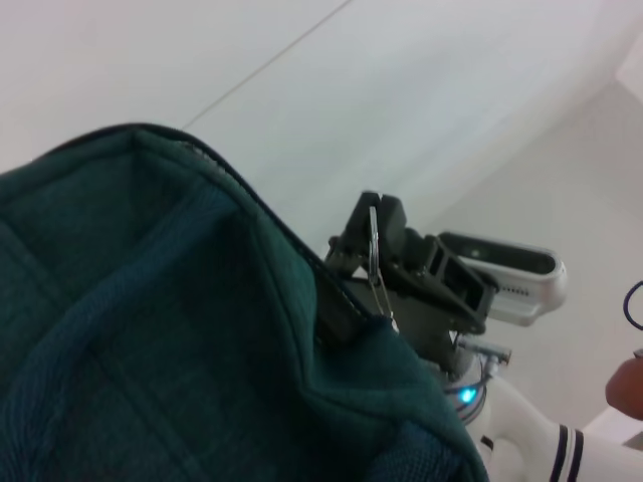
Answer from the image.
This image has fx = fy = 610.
Is the spot at pixel (68,130) or is the spot at pixel (576,294) the farther one from the camera? Return JSON.
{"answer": "spot at pixel (576,294)"}
how about the spot at pixel (338,51), is it farther than 4.8 feet from the camera
Return JSON.
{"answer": false}
please estimate depth for the spot at pixel (447,139)
Measure in feet. Return JSON.
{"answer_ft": 4.0}
What's the camera's distance to the spot at pixel (529,160)? Measure in feet. Return JSON.
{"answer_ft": 5.7}
distance camera the spot at pixel (537,353)
Measure in feet. Return JSON.
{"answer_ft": 5.3}
Depth to the spot at pixel (573,392), please. Measure in feet. Return JSON.
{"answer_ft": 5.3}
Calculate the distance from the spot at pixel (338,51) to the spot at pixel (537,353). Measure in feet. Return JSON.
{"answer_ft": 3.9}
